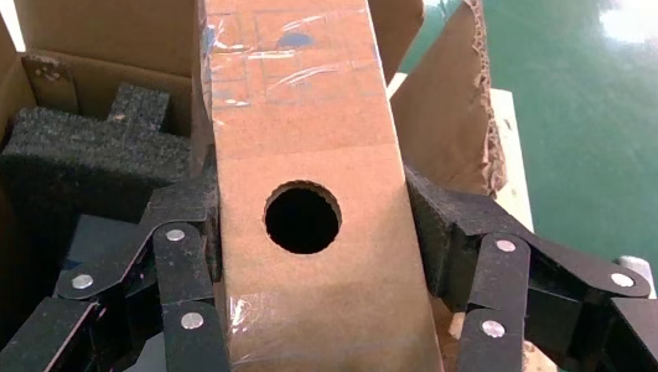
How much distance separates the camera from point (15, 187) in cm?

Around 38.8 centimeters.

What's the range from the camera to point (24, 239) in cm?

Around 45.0 centimeters.

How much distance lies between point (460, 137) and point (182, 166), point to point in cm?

Around 19.3 centimeters.

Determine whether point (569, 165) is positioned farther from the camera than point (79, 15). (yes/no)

Yes.

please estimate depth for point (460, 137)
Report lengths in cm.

Around 31.6 centimeters.

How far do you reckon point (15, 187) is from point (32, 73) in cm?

Around 9.1 centimeters.

